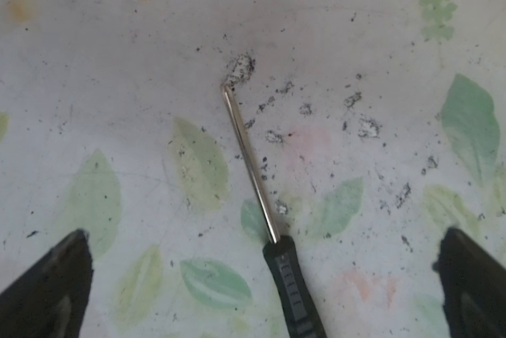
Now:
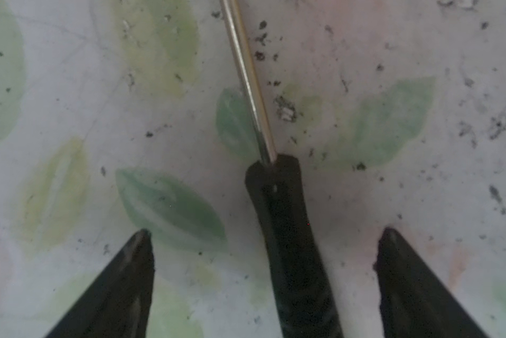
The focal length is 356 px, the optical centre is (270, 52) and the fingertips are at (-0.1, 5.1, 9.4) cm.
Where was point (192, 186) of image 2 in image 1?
[228, 264]
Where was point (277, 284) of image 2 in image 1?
[288, 319]
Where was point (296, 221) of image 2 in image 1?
[295, 276]
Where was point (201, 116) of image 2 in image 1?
[231, 218]
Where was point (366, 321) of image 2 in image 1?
[343, 337]
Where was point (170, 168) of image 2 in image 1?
[214, 254]
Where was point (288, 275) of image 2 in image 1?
[294, 311]
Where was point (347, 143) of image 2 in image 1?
[319, 222]
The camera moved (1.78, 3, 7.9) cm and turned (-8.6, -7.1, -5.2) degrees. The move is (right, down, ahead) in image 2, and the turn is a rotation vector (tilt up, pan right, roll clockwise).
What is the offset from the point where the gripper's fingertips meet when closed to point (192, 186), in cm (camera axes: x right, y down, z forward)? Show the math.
Same point in image 1: (228, 264)
Lens distortion: small
With the camera's turn undone = (228, 264) rotated by (8.6, 7.1, 5.2) degrees = (259, 193)
Disparity in x = 259 - 192 = 67 px
Pixels from centre = 259 - 270 = -11 px
Depth = (focal length * move right - pixels from centre * move ahead) / disparity = (356 * 1.78 - (-11) * 7.9) / 67 = (633.68 - (-86.9)) / 67 = 720.58 / 67 = 10.8 cm
Right of the camera ≈ -2.4 cm
Down from the camera ≈ 3.8 cm
Offset = (right, down, depth) - fingertips = (-2.4, 3.8, 10.8) - (-0.1, 5.1, 9.4) = (-2.3, -1.3, 1.4) cm
Between the fingers? no
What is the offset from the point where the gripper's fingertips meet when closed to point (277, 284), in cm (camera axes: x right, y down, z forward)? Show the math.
Same point in image 1: (288, 319)
Lens distortion: small, but non-square pixels can throw off triangulation
Depth by eye ≈ 10.2 cm
Right of the camera ≈ 0.2 cm
Down from the camera ≈ 6.2 cm
Offset = (right, down, depth) - fingertips = (0.2, 6.2, 10.2) - (-0.1, 5.1, 9.4) = (0.3, 1.1, 0.8) cm
Between the fingers? maybe
